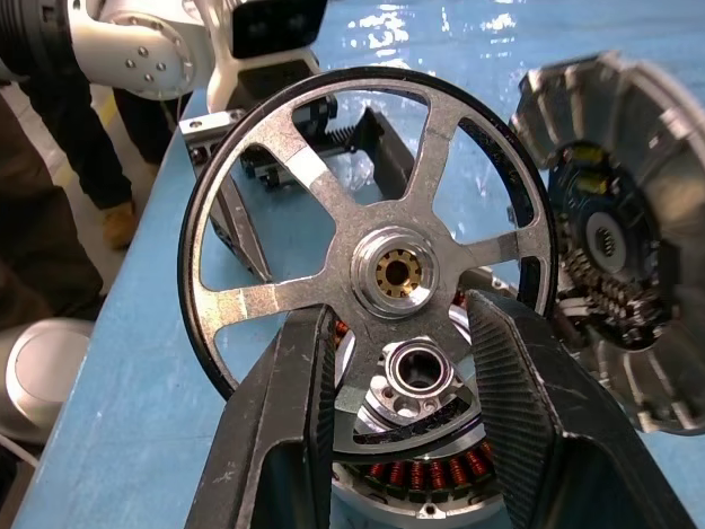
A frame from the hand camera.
[request] Please report the distance between the lens and the finned silver lid near [619, 220]. Use mm. Roughly is fine.
[reply] About 105mm.
[request] Give me the range from the camera to the black-rimmed spoked rotor near [367, 238]. Use mm. Roughly is fine.
[reply] About 97mm.
[request] How far would I have to move to get from the black-rimmed spoked rotor near [367, 238] to the finned silver lid near [619, 220] in a straight line in mm? Roughly is fine.
[reply] About 60mm.
[request] In terms of depth, which comes first from the camera: the point at [561, 151] or the point at [248, 96]?
[reply] The point at [561, 151].
[request] I want to know how far the point at [494, 21] is from the point at [248, 96]. Use mm. Roughly is fine.
[reply] About 284mm.
[request] Do you think the point at [456, 509] or the point at [494, 21] is closer to the camera?
[reply] The point at [456, 509].
